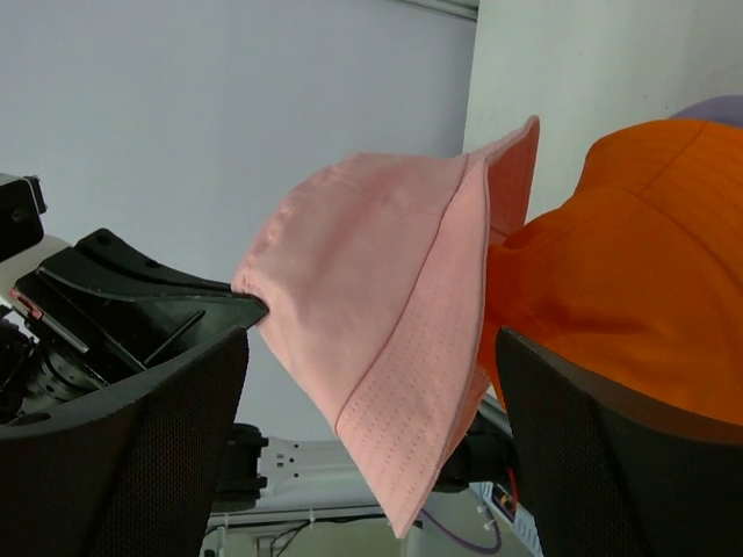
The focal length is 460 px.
> What side-to-side motion aligns the claw with the pink hat at [395, 315]?
Right 1.0cm
> can u tell if the orange hat at [627, 291] is left or right of gripper
Right
> Is the orange hat at [627, 291] beyond where the jaws end up after a 2cm advance along their pointing direction? Reply YES or NO.
YES
> Is the pink hat at [395, 315] beyond where the jaws end up after a 8cm advance along their pointing direction? Reply YES or NO.
NO
